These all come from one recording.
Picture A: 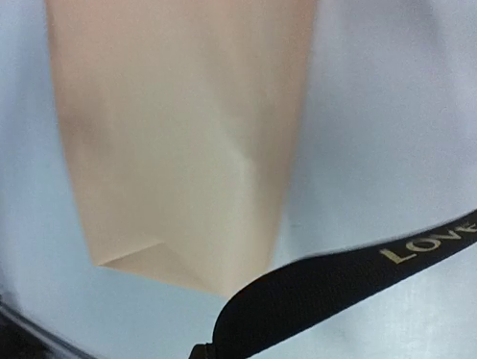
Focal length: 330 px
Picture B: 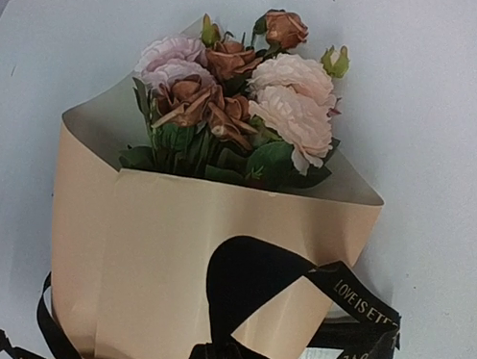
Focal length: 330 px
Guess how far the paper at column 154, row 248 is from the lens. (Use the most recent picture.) 0.238 metres
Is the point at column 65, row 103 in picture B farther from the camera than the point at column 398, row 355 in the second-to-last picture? yes
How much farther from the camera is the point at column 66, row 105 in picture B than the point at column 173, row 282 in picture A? 0.149 metres
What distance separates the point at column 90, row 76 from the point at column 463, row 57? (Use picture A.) 0.272 metres
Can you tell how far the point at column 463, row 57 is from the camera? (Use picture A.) 0.126 metres
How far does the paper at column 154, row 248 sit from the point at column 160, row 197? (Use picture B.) 0.039 metres
